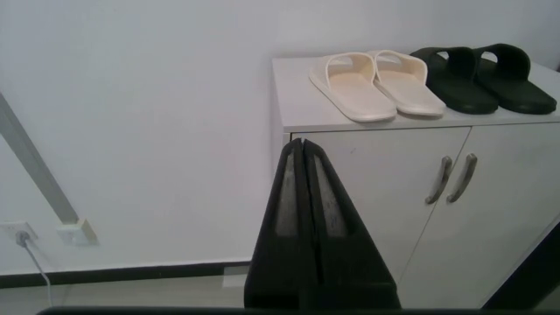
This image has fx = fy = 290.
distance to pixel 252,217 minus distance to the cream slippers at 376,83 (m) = 0.38
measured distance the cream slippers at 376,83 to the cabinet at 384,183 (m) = 0.14
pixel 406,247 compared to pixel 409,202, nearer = pixel 409,202
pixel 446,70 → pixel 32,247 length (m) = 1.04
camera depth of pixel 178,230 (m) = 0.77
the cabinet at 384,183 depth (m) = 0.39
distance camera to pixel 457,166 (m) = 0.38
